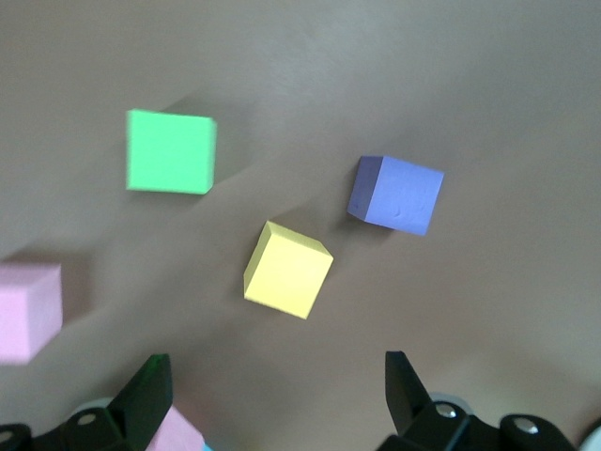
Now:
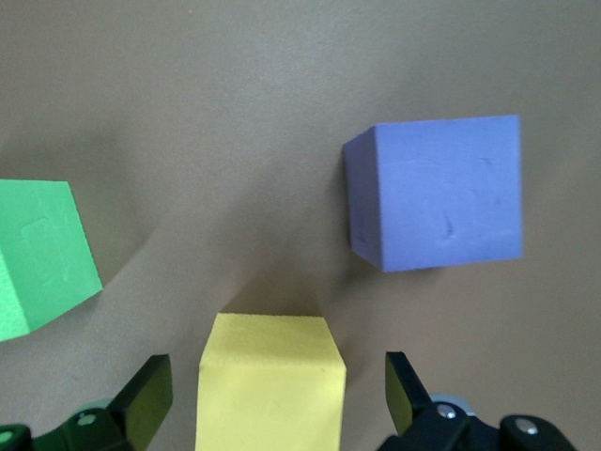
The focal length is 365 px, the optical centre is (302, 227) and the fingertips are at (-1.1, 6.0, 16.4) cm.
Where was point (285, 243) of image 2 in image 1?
[314, 197]
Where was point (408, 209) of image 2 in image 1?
[384, 198]
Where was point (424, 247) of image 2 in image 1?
[385, 217]
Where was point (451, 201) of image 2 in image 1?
[403, 201]
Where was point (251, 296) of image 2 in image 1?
[287, 217]
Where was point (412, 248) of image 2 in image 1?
[380, 215]
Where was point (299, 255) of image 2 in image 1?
[318, 205]
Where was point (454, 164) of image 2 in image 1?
[410, 185]
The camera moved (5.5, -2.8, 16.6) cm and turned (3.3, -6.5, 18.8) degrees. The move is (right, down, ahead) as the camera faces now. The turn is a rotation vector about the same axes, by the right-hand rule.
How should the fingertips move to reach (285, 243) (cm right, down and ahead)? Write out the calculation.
Same point in image 1: (314, 197)
Lens distortion: small
Corrected for the turn = (314, 197) rotated by (-3.3, 6.5, -18.8) degrees = (348, 209)
Disparity in x = 348 - 285 = 63 px
Pixels from centre = 348 - 302 = 46 px
Depth = (focal length * move right - pixels from centre * move ahead) / disparity = (365 * 5.5 - 46 * 16.6) / 63 = (2007.5 - 763.6) / 63 = 1243.9 / 63 = 19.7 cm
Right of the camera = (x - centre x) * depth / focal length = (285 - 302) * 19.7 / 365 = -0.9 cm
Down from the camera = (y - centre y) * depth / focal length = (243 - 227) * 19.7 / 365 = 0.9 cm
From the fingertips = (right, down, depth) - fingertips = (-0.9, 0.9, 19.7) - (-1.1, 6.0, 16.4) = (0.2, -5.1, 3.3) cm
Would the fingertips close on that exact spot? no
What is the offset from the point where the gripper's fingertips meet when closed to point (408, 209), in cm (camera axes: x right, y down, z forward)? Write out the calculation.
Same point in image 1: (384, 198)
Lens distortion: small
Corrected for the turn = (384, 198) rotated by (-3.3, 6.5, -18.8) degrees = (417, 186)
Disparity in y = 186 - 209 = -23 px
Pixels from centre = 186 - 227 = -41 px
Depth = (focal length * move down - pixels from centre * move ahead) / disparity = (365 * (-2.8) - (-41) * 16.6) / (-23) = (-1022 - (-680.6)) / (-23) = -341.4 / (-23) = 14.8 cm
Right of the camera = (x - centre x) * depth / focal length = (408 - 302) * 14.8 / 365 = 4.3 cm
Down from the camera = (y - centre y) * depth / focal length = (209 - 227) * 14.8 / 365 = -0.7 cm
From the fingertips = (right, down, depth) - fingertips = (4.3, -0.7, 14.8) - (-1.1, 6.0, 16.4) = (5.4, -6.7, -1.6) cm
Would the fingertips close on that exact spot? no
